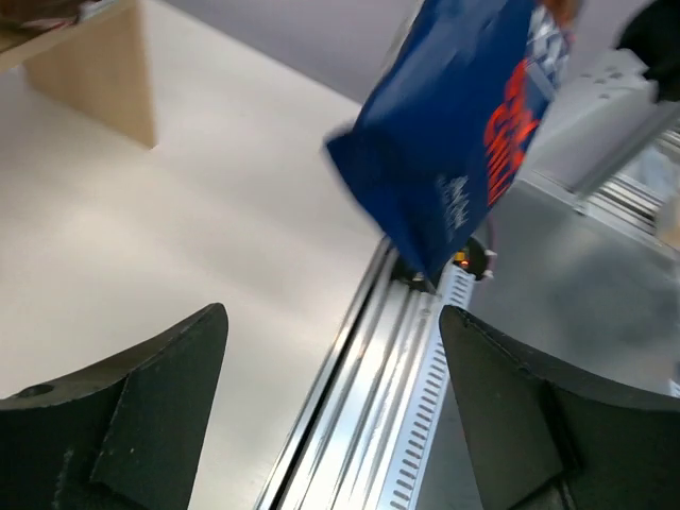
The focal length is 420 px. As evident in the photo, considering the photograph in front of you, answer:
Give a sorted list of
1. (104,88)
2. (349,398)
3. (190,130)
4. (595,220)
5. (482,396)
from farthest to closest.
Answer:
1. (595,220)
2. (190,130)
3. (104,88)
4. (349,398)
5. (482,396)

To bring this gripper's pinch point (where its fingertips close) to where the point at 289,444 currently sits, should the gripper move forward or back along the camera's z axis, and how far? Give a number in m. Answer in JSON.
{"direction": "forward", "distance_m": 0.280}

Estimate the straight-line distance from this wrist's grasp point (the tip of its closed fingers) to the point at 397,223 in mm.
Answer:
38

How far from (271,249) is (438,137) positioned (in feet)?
1.458

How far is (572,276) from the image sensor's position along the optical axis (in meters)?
0.687

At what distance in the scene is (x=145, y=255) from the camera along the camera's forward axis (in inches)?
19.52

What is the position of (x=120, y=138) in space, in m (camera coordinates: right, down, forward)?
(-0.312, -0.170, 0.579)

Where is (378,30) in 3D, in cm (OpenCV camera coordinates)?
(6.7, -41.4, 74.5)

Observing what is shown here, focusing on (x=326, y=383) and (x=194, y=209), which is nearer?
(x=326, y=383)

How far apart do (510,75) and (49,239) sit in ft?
1.702

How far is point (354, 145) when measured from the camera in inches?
4.44

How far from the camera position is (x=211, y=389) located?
0.131 metres

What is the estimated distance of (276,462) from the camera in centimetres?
41.7

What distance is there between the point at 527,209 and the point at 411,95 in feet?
2.347

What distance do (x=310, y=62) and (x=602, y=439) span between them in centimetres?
89.1

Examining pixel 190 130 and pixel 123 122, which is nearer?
pixel 123 122

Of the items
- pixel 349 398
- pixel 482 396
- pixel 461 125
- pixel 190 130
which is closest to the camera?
pixel 482 396

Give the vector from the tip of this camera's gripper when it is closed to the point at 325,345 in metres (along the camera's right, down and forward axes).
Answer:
(-0.017, 0.085, 0.350)

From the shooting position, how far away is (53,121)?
0.562 m

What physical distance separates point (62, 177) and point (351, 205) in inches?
15.23

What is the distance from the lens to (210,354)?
0.128 m

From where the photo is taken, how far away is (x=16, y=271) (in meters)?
0.445

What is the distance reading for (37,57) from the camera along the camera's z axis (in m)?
0.531

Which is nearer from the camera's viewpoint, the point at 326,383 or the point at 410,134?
the point at 410,134

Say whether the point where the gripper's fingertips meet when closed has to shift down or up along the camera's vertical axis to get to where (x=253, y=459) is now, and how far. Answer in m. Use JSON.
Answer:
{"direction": "down", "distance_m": 0.182}

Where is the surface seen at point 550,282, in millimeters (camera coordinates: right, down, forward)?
(339, 37, 666)

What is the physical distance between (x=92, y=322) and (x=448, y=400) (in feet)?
1.362
